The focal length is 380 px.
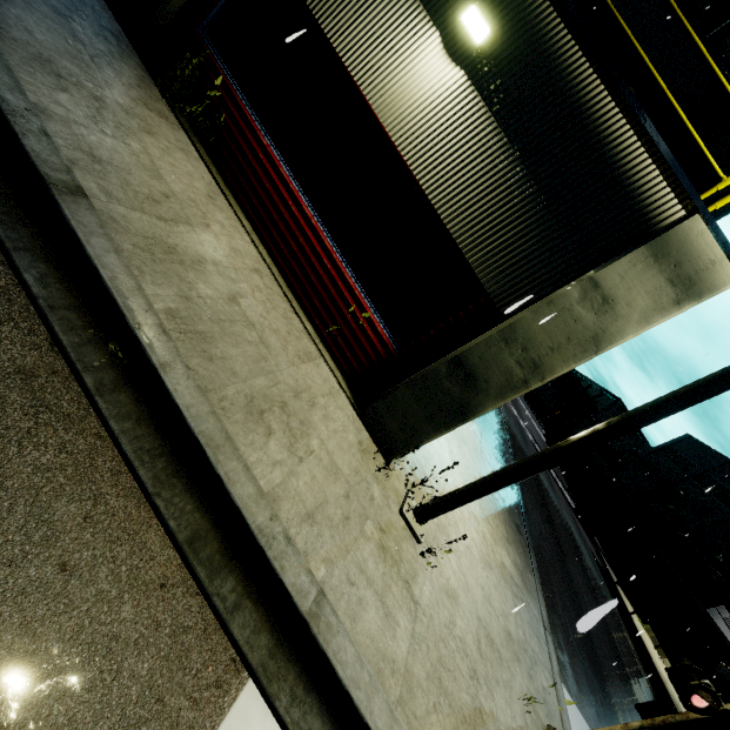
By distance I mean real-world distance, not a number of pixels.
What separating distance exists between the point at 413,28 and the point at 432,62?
1.75ft

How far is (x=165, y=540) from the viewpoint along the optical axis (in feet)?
8.54

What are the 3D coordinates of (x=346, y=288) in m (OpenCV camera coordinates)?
(-0.30, -1.21, 5.98)

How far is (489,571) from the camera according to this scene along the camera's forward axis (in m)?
6.79

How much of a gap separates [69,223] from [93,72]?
294cm

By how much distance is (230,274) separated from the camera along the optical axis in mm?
4717

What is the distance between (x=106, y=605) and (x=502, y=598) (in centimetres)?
657

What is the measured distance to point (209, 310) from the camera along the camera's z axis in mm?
3960

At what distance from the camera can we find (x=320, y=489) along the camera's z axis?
391cm

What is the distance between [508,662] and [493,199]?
6.67 metres

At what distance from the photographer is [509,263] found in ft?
17.2

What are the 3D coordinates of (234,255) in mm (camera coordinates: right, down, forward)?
(-1748, -1456, 5058)

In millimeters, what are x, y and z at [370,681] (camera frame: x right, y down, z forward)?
(46, 2610, 3070)

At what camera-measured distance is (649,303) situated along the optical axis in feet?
15.2

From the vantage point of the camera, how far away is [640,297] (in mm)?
4647

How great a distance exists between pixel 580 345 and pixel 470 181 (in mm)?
2670

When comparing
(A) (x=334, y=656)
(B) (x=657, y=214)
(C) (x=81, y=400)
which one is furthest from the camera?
(B) (x=657, y=214)

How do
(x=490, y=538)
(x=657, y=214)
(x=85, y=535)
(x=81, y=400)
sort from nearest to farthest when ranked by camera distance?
1. (x=85, y=535)
2. (x=81, y=400)
3. (x=657, y=214)
4. (x=490, y=538)

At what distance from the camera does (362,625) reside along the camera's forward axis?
11.0 ft

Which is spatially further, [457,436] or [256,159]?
[457,436]

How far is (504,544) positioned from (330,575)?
21.8 ft

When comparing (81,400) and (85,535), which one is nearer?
(85,535)

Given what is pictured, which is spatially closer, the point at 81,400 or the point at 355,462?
the point at 81,400
